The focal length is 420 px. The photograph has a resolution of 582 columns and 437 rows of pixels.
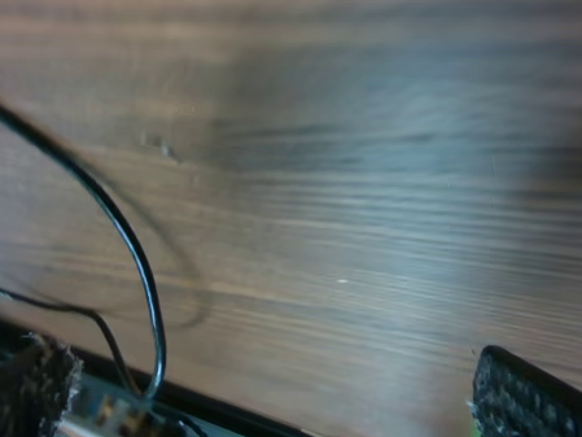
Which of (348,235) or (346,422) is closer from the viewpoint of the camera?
(348,235)

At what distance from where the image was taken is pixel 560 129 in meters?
0.09

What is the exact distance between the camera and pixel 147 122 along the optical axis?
0.434ft

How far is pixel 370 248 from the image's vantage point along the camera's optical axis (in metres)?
0.14

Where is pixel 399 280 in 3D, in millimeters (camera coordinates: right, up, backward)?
(37, -21, -146)

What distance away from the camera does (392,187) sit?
0.12m

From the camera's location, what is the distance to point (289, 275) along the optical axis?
170 millimetres

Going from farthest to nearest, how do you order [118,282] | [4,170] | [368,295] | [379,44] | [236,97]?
[118,282], [4,170], [368,295], [236,97], [379,44]

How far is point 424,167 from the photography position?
107 millimetres

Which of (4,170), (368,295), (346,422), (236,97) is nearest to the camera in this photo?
(236,97)

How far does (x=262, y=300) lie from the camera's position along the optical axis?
0.19m

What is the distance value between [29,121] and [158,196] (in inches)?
2.24

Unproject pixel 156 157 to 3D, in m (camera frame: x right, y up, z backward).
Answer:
(-0.047, 0.021, -0.144)

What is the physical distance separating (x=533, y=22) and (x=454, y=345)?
124 mm

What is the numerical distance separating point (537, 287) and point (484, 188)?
1.61 inches

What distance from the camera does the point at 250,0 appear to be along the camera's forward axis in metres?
0.09

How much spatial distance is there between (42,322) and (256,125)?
0.39 m

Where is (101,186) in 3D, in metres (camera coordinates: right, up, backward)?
(-0.079, 0.013, -0.172)

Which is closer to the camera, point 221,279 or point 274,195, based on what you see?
point 274,195

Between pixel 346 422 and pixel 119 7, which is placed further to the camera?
pixel 346 422

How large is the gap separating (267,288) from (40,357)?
0.11 m

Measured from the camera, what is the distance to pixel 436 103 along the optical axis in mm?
93

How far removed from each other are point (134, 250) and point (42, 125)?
0.225ft
